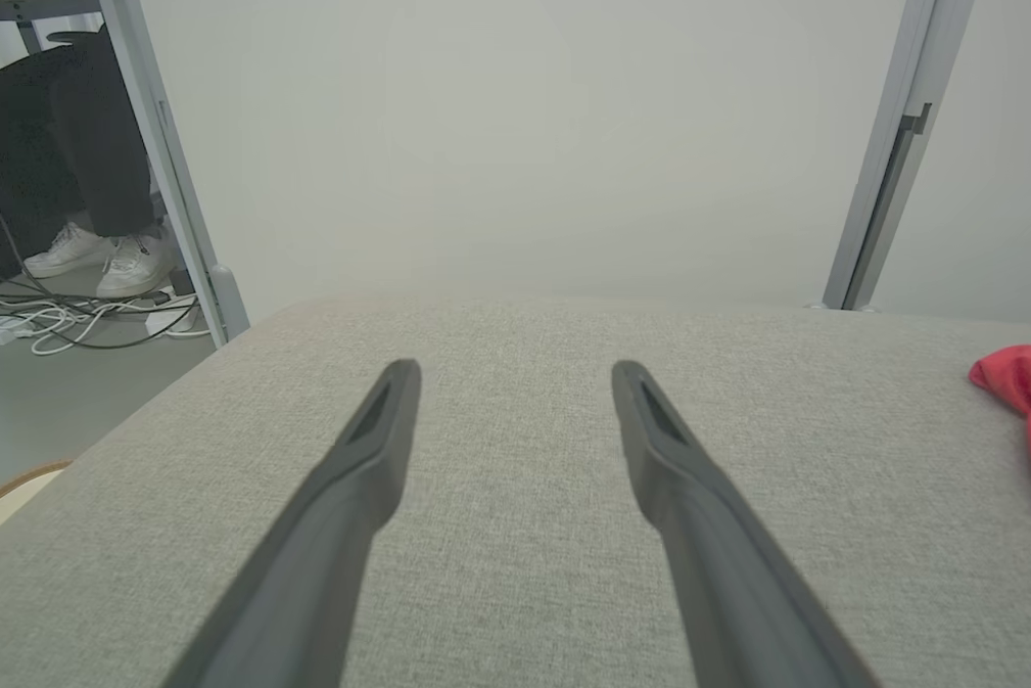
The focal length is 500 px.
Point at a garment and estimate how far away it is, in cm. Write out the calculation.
Pixel: (56, 149)
Edge pixels: (24, 59), (74, 214)
Span in pixels = √((74 - 24)² + (214 - 59)²) = 163 px
Physical span ≈ 41.0 cm
Depth = focal length × physical span / span in pixels = 500 × 41.0 / 163 = 125.8 cm
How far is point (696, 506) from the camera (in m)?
0.070
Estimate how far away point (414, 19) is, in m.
0.611
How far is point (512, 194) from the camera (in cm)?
70.2
